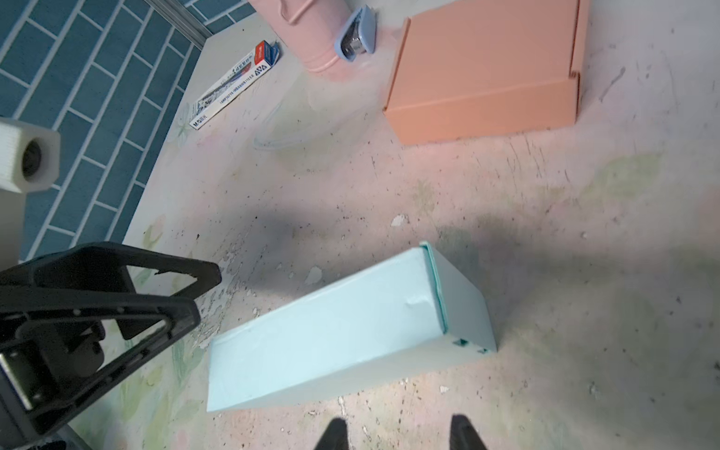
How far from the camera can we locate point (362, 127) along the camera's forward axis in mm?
362

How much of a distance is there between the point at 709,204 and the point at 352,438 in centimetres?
27.7

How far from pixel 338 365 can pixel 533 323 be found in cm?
13.3

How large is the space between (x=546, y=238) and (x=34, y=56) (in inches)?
31.54

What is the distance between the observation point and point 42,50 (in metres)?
0.60

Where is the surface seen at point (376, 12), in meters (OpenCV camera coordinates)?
(0.026, -0.254, 0.428)

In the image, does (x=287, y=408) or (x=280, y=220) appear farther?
(x=280, y=220)

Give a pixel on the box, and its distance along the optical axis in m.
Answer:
[341,333], 0.149 m

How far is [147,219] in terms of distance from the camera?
59.9cm

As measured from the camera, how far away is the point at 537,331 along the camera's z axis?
18.9 centimetres

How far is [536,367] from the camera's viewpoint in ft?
0.60

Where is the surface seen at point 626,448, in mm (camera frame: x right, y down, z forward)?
(143, 112, 145)

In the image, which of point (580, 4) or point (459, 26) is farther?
point (459, 26)

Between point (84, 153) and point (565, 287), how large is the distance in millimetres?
782

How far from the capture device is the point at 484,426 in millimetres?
186

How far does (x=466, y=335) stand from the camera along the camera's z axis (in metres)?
0.14

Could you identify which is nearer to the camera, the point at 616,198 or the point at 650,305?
the point at 650,305

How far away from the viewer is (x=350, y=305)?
0.496ft
